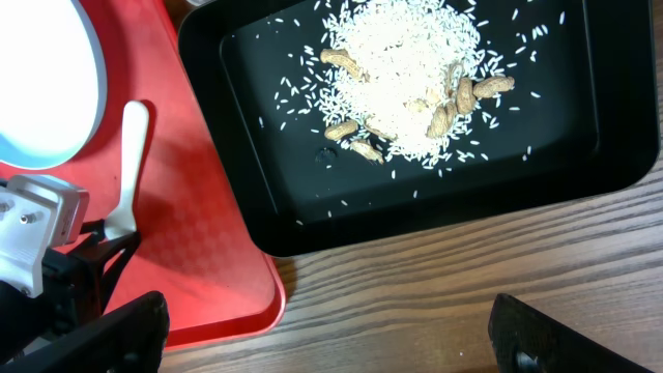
[request] From the end effector's own viewpoint, up or down to point at the pale plate seen at (x=54, y=87)?
[reply] Up.
[request] What is the projected distance from the fingertips to the pale plate seen at (x=54, y=87) along the approach direction? No need to be exact.
[reply] 24cm.
[request] Fingers closer to the black tray seen at (x=587, y=127) or the white plastic utensil seen at (x=120, y=221)?
[reply] The black tray.
[request] How far from the tips of my gripper is the red tray seen at (x=199, y=262)? No need to be exact.
[reply] 26cm.
[request] Sideways distance, fingertips to the pale plate seen at (x=54, y=87)? No need to be exact.
[reply] 25cm to the left.
